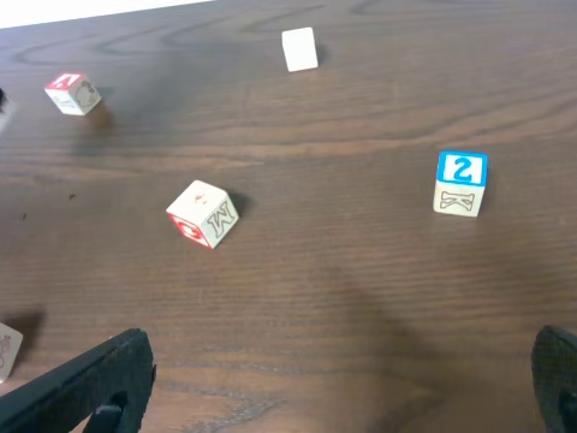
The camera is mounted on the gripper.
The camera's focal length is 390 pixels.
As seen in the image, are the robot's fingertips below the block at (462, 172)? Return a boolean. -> true
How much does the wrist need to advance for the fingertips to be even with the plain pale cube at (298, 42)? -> 35.0 centimetres
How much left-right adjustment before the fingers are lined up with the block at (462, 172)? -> right by 7.8 centimetres
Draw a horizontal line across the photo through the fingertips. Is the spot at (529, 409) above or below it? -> below
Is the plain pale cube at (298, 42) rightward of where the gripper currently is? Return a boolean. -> false
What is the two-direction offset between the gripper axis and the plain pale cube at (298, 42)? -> left by 4.0 centimetres, then up by 6.6 centimetres
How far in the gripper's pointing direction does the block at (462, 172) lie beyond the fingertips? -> 16.3 centimetres
